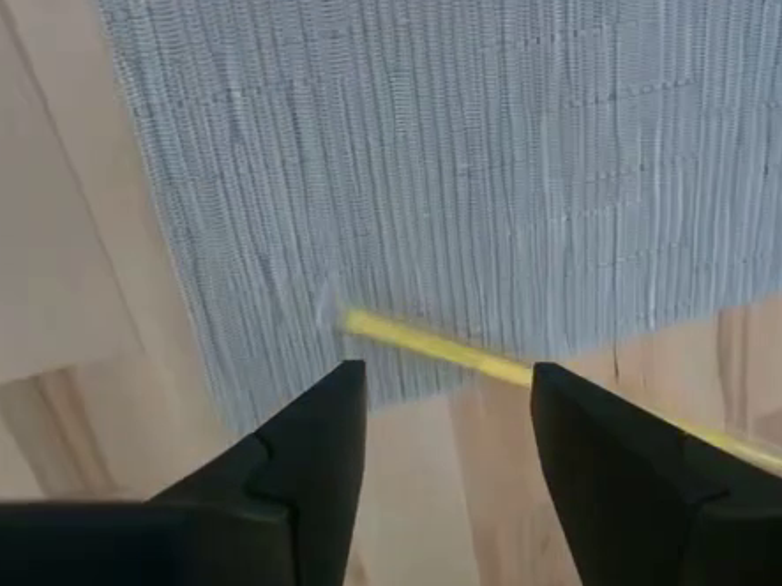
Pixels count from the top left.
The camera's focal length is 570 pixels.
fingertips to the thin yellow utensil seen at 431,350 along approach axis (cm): 10
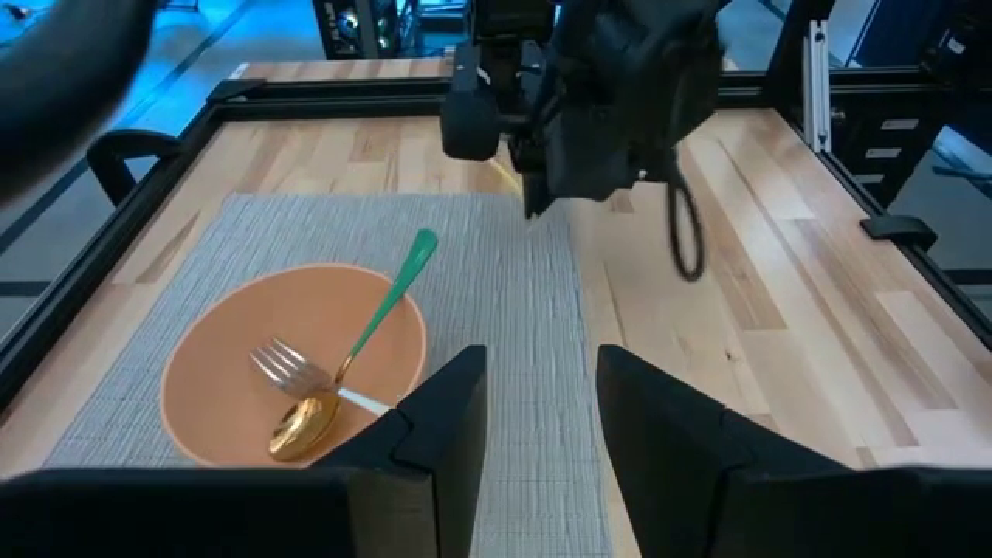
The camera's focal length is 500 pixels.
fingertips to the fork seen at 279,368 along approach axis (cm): 19
